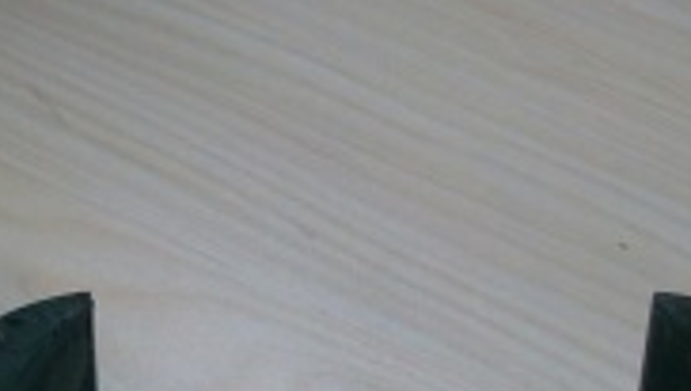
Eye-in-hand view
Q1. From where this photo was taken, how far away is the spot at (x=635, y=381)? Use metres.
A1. Maybe 0.21 m.

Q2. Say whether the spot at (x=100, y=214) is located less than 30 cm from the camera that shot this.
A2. yes

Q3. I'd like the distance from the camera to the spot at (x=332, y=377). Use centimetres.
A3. Close to 19 cm.

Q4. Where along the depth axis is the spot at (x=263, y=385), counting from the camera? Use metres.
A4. The camera is 0.19 m from the spot at (x=263, y=385).

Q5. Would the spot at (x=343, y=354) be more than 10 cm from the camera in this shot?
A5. yes

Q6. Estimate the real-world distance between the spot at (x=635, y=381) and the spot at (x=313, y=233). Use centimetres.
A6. About 9 cm apart.

